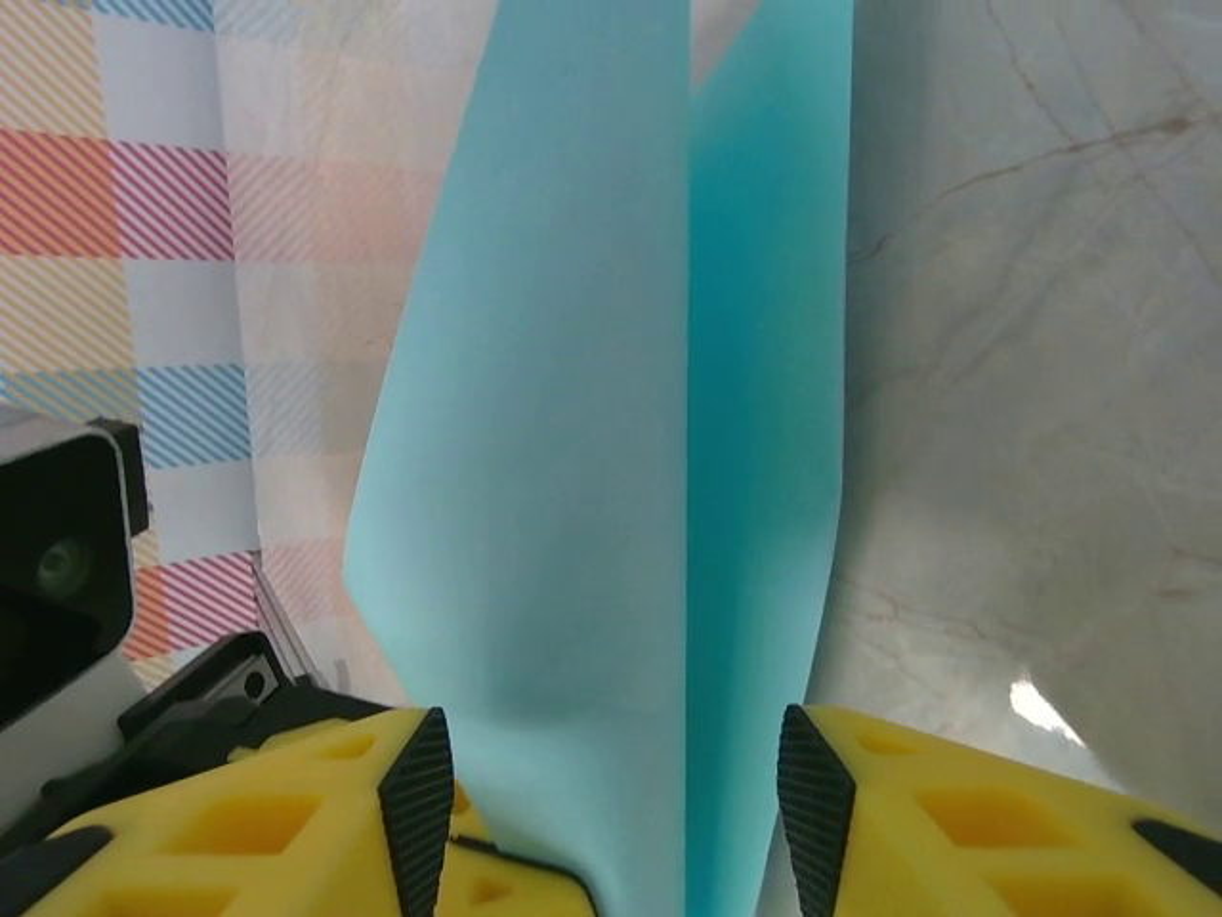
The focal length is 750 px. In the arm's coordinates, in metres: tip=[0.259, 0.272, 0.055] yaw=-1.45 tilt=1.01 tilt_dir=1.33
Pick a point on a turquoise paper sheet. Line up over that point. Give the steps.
Turquoise paper sheet: pixel (600, 597)
Going straight down, the gripper lands at: (683, 719)
Offset right in the image ≈ -0.006 m
Offset up in the image ≈ 0.017 m
Image right, in the arm's axes = (cos(yaw), sin(yaw)) = (cos(-1.45), sin(-1.45)) = (0.121, -0.993)
Image up, in the arm's axes = (-sin(yaw), cos(yaw)) = (0.993, 0.121)
Move = offset right × image right + offset up × image up = -0.006 × (0.121, -0.993) + 0.017 × (0.993, 0.121) = (0.016, 0.008) m
New position = tip + move = (0.259, 0.272) + (0.016, 0.008) = (0.275, 0.280) m
Length of the move = √(0.016² + 0.008²) = 0.018 m
Lined up before moving (within 0.02 m)? 0.018 < 0.02, so yes
